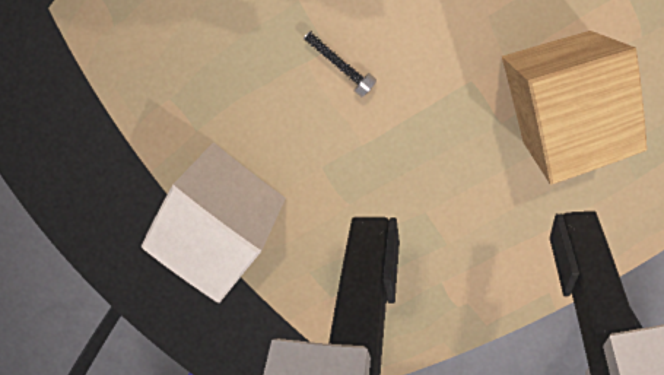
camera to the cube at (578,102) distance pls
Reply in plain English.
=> The cube at (578,102) lies at roughly 135 millimeters from the camera.
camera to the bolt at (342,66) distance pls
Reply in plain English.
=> The bolt at (342,66) lies at roughly 184 millimeters from the camera.
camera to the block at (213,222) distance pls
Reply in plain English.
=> The block at (213,222) lies at roughly 187 millimeters from the camera.
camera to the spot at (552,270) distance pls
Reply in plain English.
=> The spot at (552,270) lies at roughly 234 millimeters from the camera.
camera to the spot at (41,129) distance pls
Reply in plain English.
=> The spot at (41,129) lies at roughly 247 millimeters from the camera.
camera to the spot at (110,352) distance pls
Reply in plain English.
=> The spot at (110,352) lies at roughly 1820 millimeters from the camera.
